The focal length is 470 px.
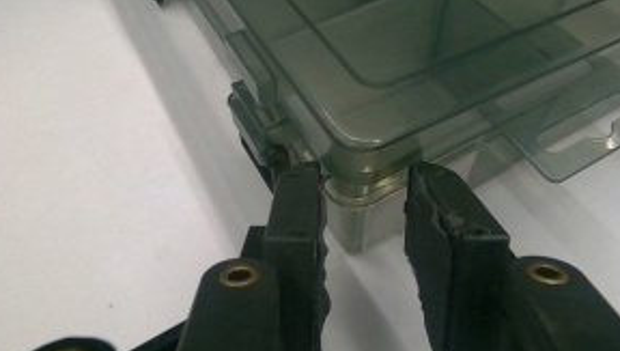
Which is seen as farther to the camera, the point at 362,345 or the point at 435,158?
the point at 362,345

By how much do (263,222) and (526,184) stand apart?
3.23 inches

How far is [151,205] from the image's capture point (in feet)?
0.48

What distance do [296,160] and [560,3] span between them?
0.07 meters

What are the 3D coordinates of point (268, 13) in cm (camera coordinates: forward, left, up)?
(10.1, 0.9, 3.5)

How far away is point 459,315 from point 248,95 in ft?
0.21

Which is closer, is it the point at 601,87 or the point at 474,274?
the point at 474,274

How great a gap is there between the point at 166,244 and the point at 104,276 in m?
0.02

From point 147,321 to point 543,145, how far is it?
10.7cm

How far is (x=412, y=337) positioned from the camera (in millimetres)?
120

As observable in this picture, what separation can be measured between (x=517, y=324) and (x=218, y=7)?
98 millimetres

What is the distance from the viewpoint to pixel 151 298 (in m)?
0.13

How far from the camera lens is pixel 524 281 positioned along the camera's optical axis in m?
0.06

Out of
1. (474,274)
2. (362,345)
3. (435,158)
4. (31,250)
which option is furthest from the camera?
(31,250)

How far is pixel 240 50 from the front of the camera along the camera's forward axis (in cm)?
10.0

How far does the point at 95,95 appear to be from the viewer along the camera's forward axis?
0.18 meters

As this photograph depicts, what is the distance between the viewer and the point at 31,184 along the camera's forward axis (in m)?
0.15

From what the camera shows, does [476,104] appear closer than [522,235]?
Yes

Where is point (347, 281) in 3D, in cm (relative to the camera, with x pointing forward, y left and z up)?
(13.0, -1.1, -2.9)

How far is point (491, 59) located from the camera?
93 mm

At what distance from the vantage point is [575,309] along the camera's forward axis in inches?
2.29

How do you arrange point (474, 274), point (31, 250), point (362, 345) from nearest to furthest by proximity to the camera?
1. point (474, 274)
2. point (362, 345)
3. point (31, 250)

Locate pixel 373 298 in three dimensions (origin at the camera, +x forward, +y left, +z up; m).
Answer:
(0.126, -0.017, -0.033)
